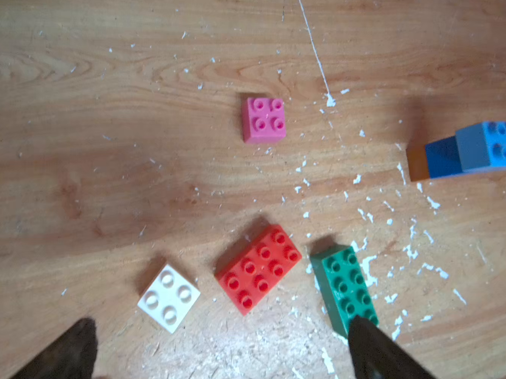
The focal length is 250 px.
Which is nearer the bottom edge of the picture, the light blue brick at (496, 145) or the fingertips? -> the fingertips
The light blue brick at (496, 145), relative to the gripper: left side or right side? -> right
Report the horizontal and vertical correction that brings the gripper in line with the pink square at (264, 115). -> right: 3.8cm and up: 4.1cm
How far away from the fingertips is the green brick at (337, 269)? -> 14.6cm
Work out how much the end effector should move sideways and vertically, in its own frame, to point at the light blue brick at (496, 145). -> right: 20.3cm and up: 2.9cm
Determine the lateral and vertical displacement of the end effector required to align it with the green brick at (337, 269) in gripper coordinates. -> right: 9.6cm and down: 6.1cm
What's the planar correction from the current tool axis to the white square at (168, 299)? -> left: 3.5cm and down: 5.9cm
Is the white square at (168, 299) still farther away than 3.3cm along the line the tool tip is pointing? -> yep
